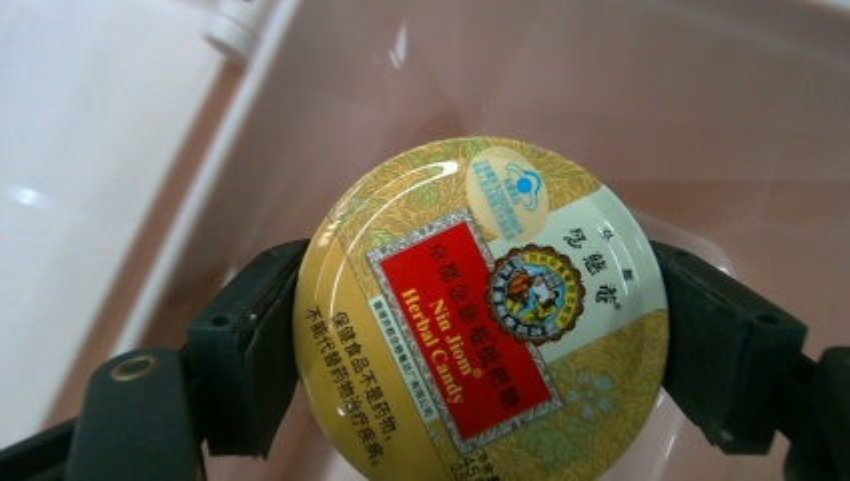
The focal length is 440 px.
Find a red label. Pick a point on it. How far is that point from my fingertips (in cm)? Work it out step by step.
Where the fingertips would meet: pixel (462, 269), depth ≈ 11.4 cm
Red label: pixel (486, 373), depth ≈ 7.5 cm
Forward = object depth - fingertip depth = 7.5 - 11.4 = -3.9 cm
Right of the fingertips ≈ 0.1 cm
Down from the fingertips ≈ 1.6 cm
Total distance = √(forward² + right² + down²) = √((-3.9)² + 0.1² + 1.6²) = 4.2 cm
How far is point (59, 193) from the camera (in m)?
0.218
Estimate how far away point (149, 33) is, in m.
0.223
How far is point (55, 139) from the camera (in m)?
0.221
